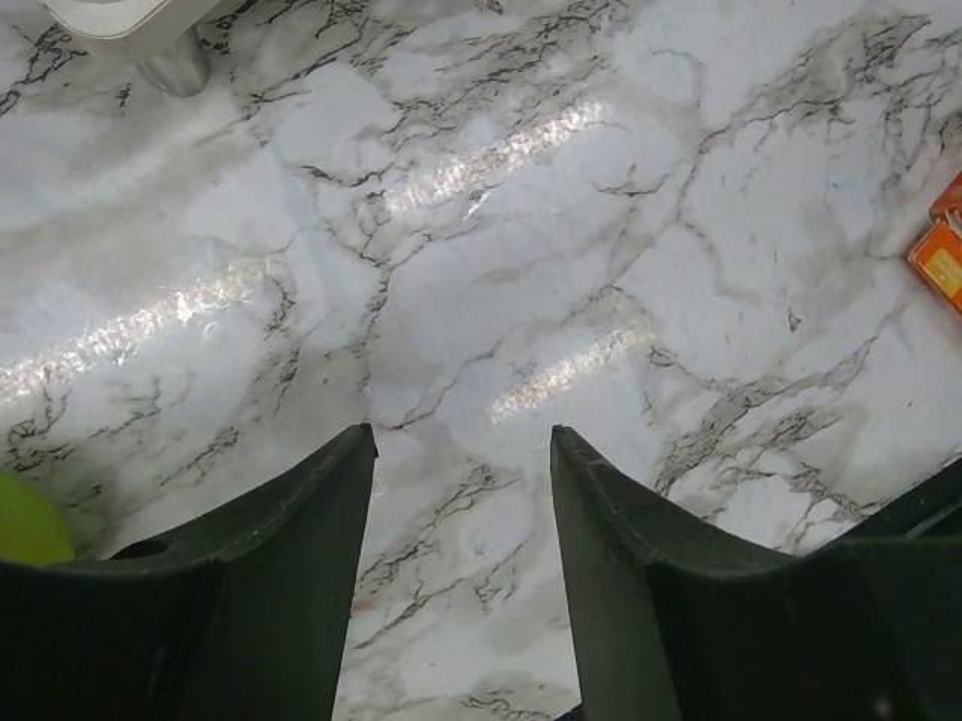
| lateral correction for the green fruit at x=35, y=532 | left |
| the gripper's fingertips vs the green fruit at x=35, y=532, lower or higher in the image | higher |
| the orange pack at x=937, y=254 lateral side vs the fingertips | right |
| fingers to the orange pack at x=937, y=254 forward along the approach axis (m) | 0.131 |
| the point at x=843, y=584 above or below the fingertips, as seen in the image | below |
